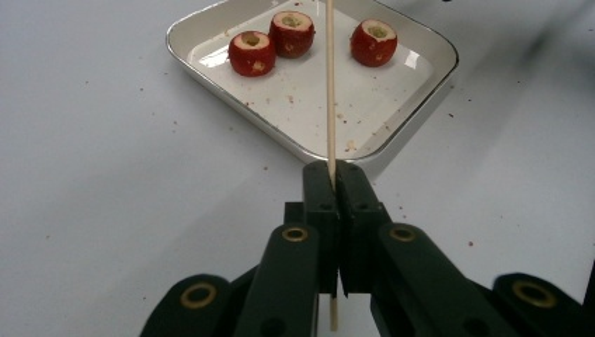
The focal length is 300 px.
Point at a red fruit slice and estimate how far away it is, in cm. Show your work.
Position in the image: (250, 52)
Endpoints: (229, 54), (274, 54)
Span in pixels = 274 - 229 = 45 px
Real span ≈ 2.7 cm
Depth = focal length · real span / span in pixels = 300 · 2.7 / 45 = 18.0 cm
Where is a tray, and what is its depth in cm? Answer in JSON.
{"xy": [383, 94], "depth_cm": 19.6}
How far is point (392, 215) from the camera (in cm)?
15.0
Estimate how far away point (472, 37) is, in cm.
25.4
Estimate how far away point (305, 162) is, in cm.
15.6
